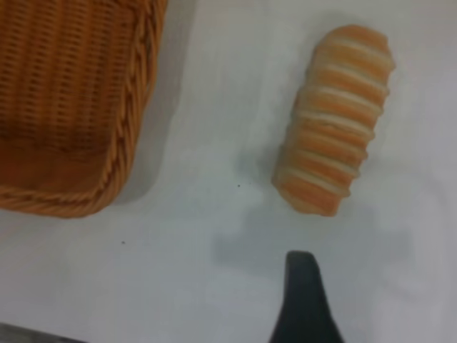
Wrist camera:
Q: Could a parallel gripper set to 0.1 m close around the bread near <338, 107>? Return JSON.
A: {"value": true}
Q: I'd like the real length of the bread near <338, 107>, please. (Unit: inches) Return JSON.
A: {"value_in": 5.6}
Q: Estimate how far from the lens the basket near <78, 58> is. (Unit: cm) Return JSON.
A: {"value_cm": 34.5}
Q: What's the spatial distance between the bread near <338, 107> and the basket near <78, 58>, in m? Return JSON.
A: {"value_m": 0.203}
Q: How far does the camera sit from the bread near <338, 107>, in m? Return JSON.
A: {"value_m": 0.310}
